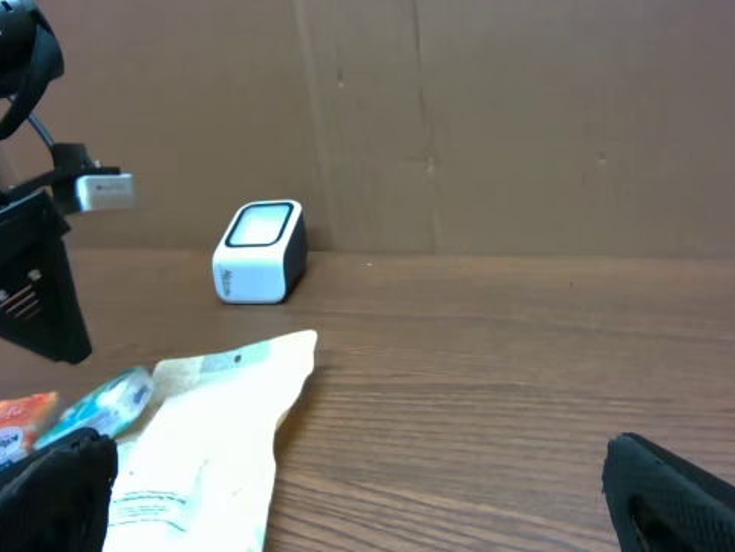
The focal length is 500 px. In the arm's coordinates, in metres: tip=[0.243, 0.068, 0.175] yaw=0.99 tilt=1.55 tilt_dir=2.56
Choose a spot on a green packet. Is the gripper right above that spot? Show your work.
Green packet: at (109, 407)
Going straight down, the gripper lands: below the image
Gap right in the image ≈ -0.219 m
Gap up in the image ≈ 0.223 m
Image right, in the arm's axes = (cos(yaw), sin(yaw)) = (cos(0.99), sin(0.99)) = (0.549, 0.836)
Image up, in the arm's axes = (-sin(yaw), cos(yaw)) = (-0.836, 0.549)
Move = gap right · image right + gap up · image up = -0.219 · (0.549, 0.836) + 0.223 · (-0.836, 0.549) = (-0.307, -0.061) m
Goal = tip + move = (0.243, 0.068) + (-0.307, -0.061) = (-0.064, 0.007) m
Distance to move = √((-0.307)² + (-0.061)²) = 0.313 m
Lined up (within 0.02 m)? 0.313 ≥ 0.02, so no
